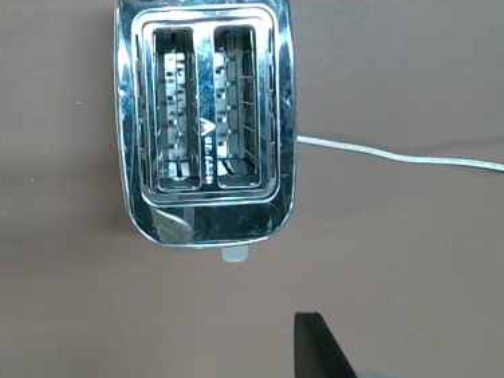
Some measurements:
To bring the jaws onto the toaster near (204, 122) vertically in the wrist view, the gripper should travel 3.7 cm up.
Compared with the jaws, the toaster near (204, 122) is off to the right.
Only counting the approach direction, the toaster near (204, 122) is forward of the fingertip plane by 28.9 cm.
